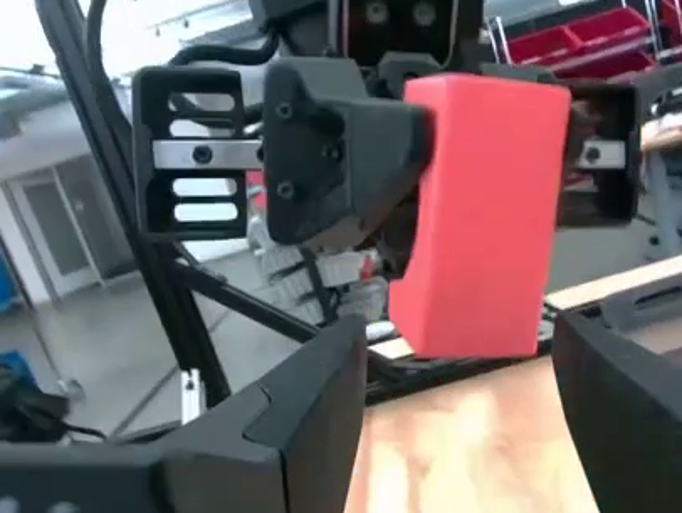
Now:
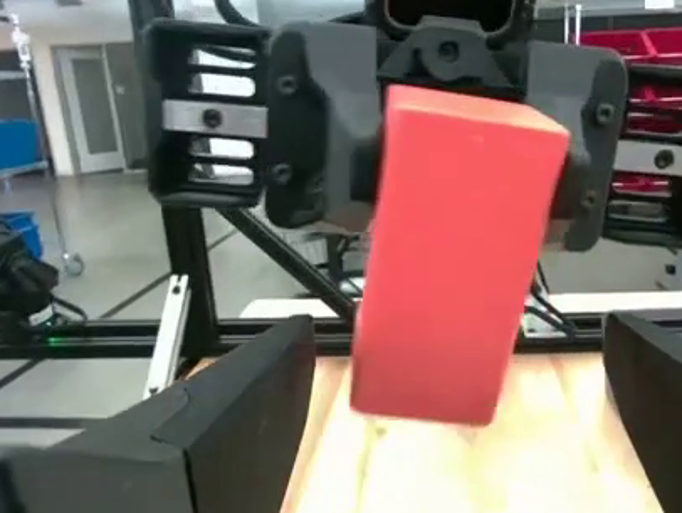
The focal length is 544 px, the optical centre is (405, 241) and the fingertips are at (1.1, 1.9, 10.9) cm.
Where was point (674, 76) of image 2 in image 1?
[583, 87]
